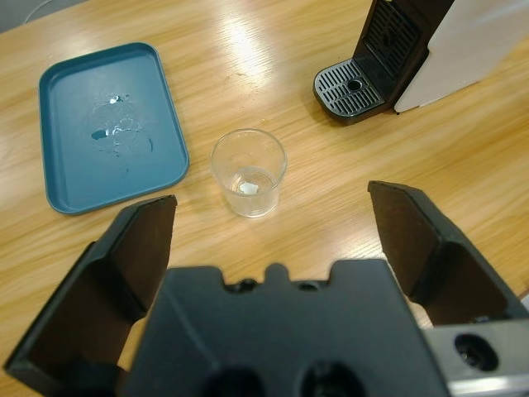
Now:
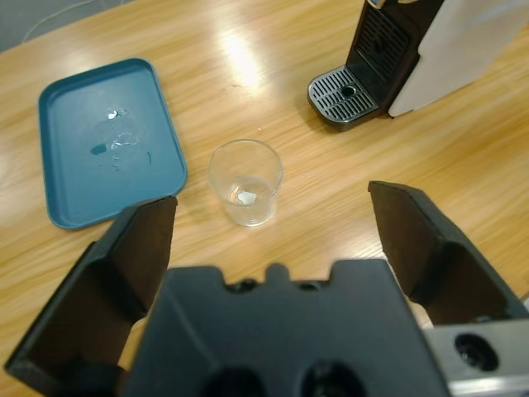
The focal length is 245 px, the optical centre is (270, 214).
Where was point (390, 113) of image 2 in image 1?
[396, 109]
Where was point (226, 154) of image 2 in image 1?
[229, 143]
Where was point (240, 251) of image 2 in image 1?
[241, 241]
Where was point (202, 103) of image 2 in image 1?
[205, 91]
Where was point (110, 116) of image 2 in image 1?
[111, 101]
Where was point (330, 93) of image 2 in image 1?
[336, 86]
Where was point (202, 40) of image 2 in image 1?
[207, 27]
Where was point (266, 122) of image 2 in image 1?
[270, 113]
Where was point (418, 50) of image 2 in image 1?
[428, 45]
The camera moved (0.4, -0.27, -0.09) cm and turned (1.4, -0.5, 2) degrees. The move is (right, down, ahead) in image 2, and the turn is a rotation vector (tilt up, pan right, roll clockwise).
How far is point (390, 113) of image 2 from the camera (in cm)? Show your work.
In image 1: (396, 109)
Lens distortion: small
With the camera's turn undone = (396, 109) rotated by (-1.4, 0.5, -2) degrees = (394, 111)
Disparity in x = 394 - 390 = 4 px, too small to triangulate
Depth by eye ≈ 34.0 cm
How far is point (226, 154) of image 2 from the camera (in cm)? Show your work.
In image 1: (229, 143)
Lens distortion: small
With the camera's turn undone = (229, 143) rotated by (-1.4, 0.5, -2) degrees = (229, 151)
Disparity in x = 229 - 226 = 3 px, too small to triangulate
Depth by eye ≈ 24.6 cm
